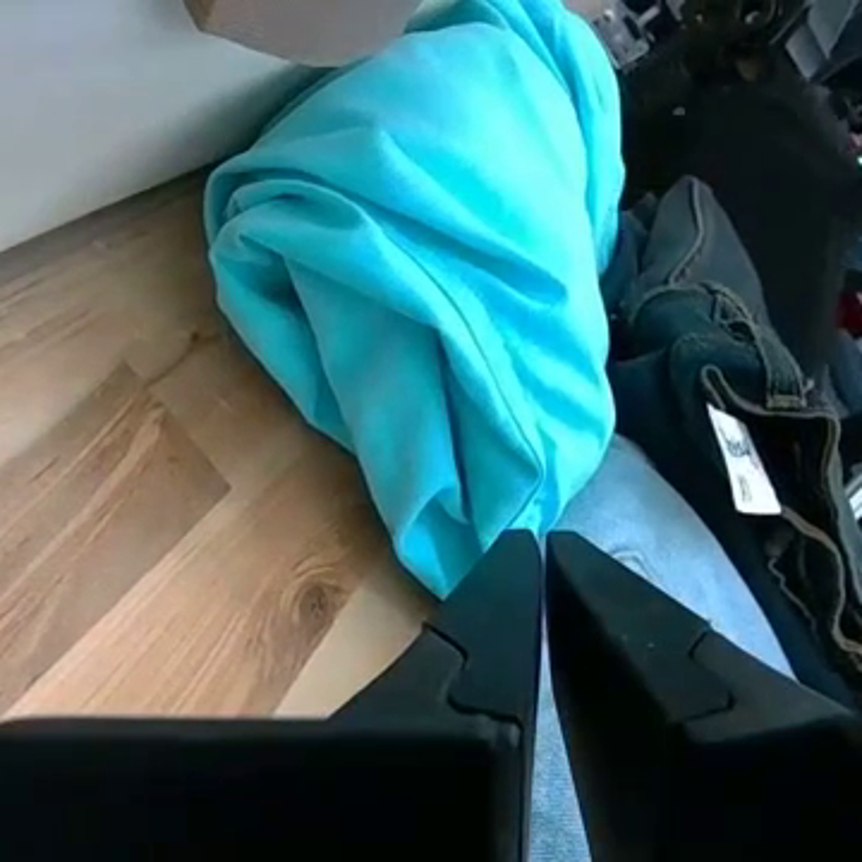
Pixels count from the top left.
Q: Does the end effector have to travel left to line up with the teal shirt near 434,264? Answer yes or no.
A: yes
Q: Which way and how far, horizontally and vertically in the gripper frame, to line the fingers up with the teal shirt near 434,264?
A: Move the gripper 0.016 m to the left and 0.034 m up.
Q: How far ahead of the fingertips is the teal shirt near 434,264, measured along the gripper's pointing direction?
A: 0.070 m in the pointing direction.
